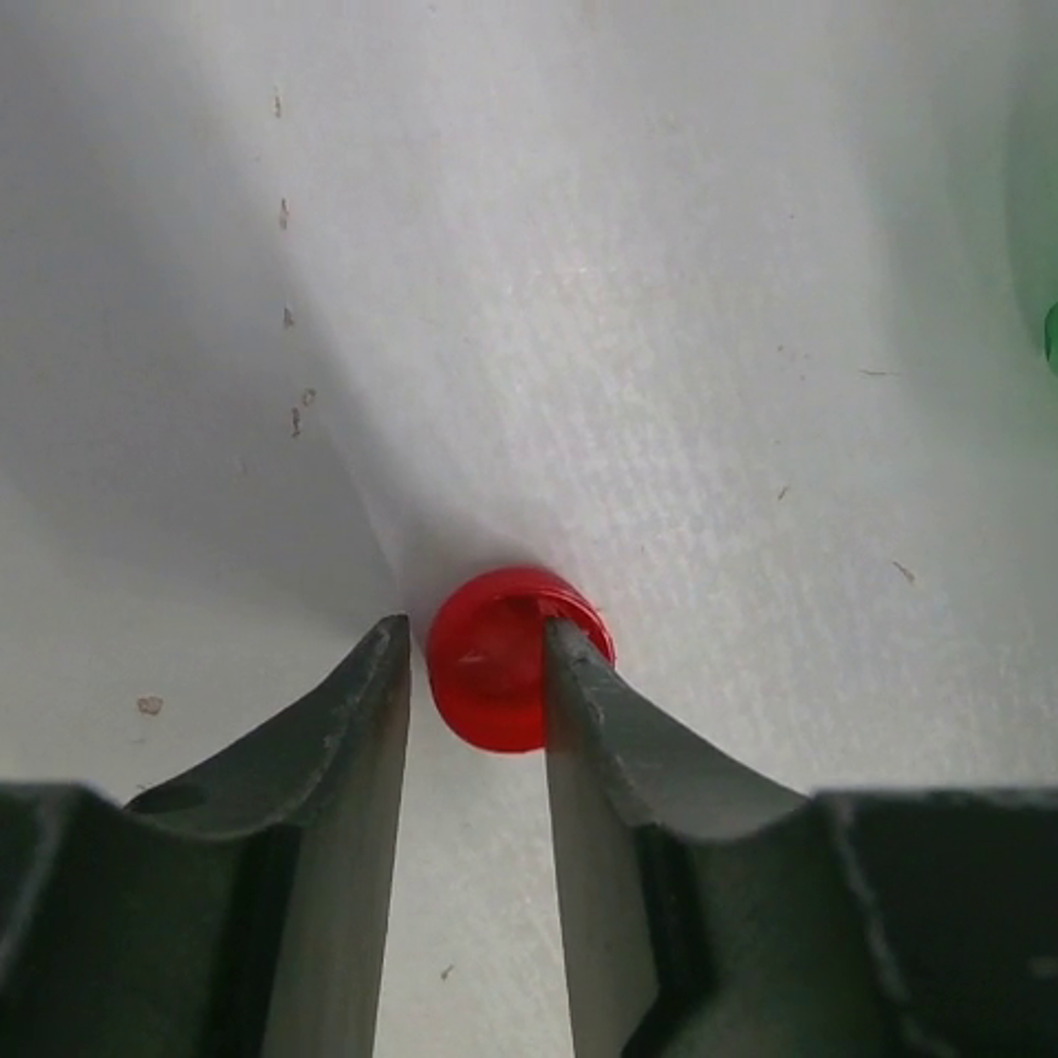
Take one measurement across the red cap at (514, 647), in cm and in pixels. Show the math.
Actual size ≈ 3.4 cm
Edges: (451, 726), (568, 583)
Apparent size = √((568 - 451)² + (726 - 583)²) = 185 px
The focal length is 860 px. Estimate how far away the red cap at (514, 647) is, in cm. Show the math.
Depth = focal length × actual size / apparent size = 860 × 3.4 / 185 = 15.8 cm
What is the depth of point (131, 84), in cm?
12.1
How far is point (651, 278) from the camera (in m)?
0.144
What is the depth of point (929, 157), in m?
0.146
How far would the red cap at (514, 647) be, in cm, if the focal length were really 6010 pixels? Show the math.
Depth = focal length × actual size / apparent size = 6010 × 3.4 / 185 = 110.5 cm
